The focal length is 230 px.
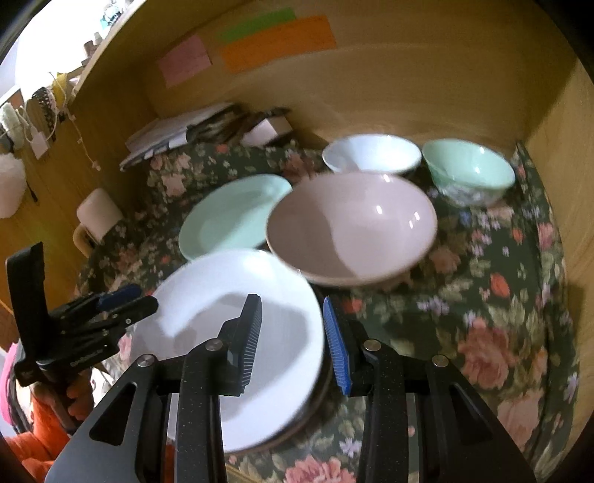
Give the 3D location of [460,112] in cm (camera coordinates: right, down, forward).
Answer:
(26.1, -20.4, 23.4)

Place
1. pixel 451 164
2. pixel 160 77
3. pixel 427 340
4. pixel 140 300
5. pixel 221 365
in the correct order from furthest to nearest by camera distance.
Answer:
1. pixel 160 77
2. pixel 451 164
3. pixel 140 300
4. pixel 427 340
5. pixel 221 365

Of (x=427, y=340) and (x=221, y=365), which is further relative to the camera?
(x=427, y=340)

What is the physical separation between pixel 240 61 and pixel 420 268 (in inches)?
16.78

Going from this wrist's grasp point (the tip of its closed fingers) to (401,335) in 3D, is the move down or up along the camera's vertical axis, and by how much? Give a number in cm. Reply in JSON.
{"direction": "down", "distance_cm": 3.4}

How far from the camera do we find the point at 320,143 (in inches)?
15.40

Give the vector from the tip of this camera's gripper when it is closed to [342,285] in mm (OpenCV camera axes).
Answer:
(33, -10, 19)

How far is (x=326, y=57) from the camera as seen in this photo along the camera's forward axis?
0.263 meters

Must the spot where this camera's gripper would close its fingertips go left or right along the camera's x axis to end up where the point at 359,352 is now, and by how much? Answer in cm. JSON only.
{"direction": "right", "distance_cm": 2.4}

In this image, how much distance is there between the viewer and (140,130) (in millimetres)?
416

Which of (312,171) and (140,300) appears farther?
(312,171)

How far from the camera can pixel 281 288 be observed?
200 millimetres

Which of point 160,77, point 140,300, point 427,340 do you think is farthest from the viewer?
point 160,77

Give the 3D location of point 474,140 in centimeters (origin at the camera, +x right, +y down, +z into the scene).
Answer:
(29.8, -17.0, 25.2)

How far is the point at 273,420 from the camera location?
4.78 inches

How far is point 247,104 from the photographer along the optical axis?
0.376 m

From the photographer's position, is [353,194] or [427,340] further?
[353,194]

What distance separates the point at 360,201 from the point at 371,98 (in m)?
0.193

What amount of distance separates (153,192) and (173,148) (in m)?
0.138

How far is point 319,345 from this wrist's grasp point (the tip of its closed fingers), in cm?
4.2

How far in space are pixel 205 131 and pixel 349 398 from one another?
0.408 m

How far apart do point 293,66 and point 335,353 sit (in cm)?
39.5

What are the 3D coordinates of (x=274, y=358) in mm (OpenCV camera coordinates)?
(-13, 92, 169)

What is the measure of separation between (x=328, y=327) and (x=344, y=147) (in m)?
0.322

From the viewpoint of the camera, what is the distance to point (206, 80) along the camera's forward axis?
1.151ft

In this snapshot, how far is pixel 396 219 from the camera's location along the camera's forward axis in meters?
0.220

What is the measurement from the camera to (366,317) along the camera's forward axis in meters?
0.176
